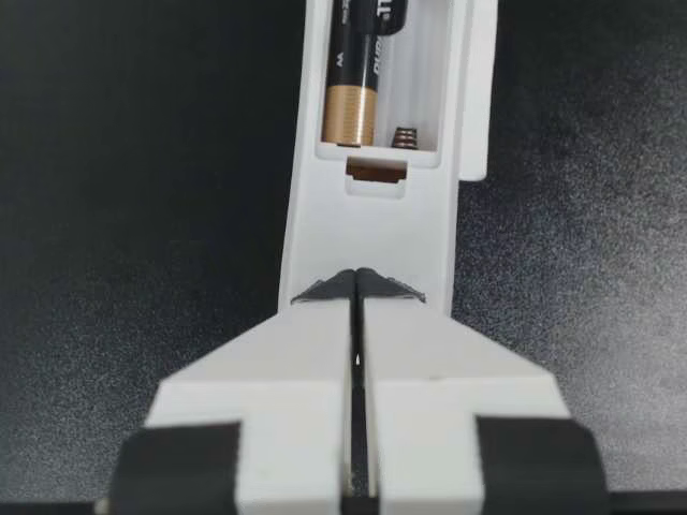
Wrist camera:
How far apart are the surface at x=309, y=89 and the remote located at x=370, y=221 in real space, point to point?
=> About 4 centimeters, straight-line.
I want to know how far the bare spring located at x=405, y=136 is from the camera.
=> The depth is 18 centimeters.
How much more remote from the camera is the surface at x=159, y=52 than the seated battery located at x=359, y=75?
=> I'd say 3 centimeters.
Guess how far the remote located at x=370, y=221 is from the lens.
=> Estimated at 17 centimeters.
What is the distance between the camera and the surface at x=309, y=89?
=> Approximately 17 centimeters.
